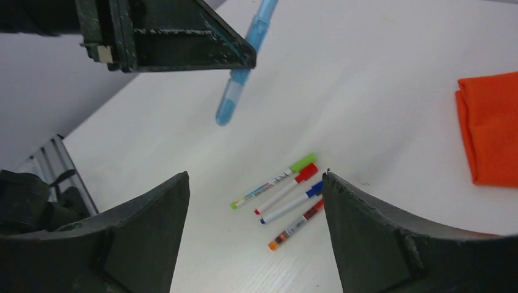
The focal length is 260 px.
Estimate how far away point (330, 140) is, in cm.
38.8
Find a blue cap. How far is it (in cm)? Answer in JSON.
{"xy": [315, 190], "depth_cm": 34.4}
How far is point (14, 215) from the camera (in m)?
0.337
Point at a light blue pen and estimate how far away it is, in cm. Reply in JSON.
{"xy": [258, 30], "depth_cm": 18.1}
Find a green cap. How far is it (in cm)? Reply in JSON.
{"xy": [310, 159], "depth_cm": 37.5}
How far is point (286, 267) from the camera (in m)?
0.315
